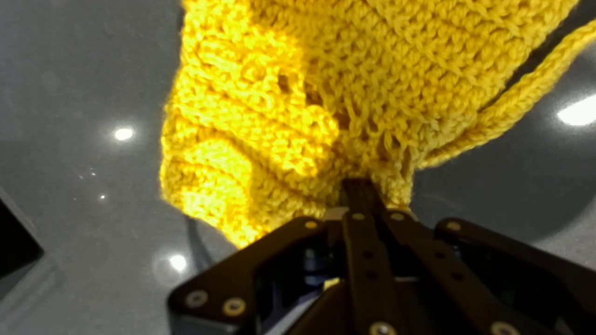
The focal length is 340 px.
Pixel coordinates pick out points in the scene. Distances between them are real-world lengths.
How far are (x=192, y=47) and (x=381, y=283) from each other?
0.453ft

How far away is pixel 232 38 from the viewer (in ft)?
0.532

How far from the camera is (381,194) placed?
0.504 feet

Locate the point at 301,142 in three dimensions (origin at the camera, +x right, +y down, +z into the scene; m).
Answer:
(0.001, -0.012, 0.159)

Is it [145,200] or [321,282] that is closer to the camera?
[321,282]

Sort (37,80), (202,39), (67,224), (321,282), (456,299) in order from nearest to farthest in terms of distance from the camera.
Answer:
(456,299)
(321,282)
(202,39)
(37,80)
(67,224)

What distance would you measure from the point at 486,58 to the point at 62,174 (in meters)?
0.270

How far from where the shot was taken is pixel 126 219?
0.782 feet

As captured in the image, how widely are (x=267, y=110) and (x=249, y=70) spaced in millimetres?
21

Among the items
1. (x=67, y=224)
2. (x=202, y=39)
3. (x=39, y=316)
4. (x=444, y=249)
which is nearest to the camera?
(x=444, y=249)

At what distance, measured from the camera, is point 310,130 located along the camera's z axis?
0.158 meters

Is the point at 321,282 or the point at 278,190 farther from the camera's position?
the point at 278,190

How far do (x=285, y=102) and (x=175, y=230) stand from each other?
12.8 centimetres

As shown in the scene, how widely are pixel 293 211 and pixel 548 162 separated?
128mm

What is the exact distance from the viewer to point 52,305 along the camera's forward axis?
0.277 m

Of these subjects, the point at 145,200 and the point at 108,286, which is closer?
the point at 145,200

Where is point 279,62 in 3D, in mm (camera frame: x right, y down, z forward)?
(-9, -49, 159)

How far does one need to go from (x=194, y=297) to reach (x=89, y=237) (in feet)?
0.687

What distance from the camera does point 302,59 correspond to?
157 millimetres

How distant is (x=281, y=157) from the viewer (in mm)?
161

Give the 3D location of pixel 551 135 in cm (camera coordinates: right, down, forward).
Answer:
(12.3, -1.6, 16.6)

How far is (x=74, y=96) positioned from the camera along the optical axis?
8.84 inches

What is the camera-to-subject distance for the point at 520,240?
0.181 meters
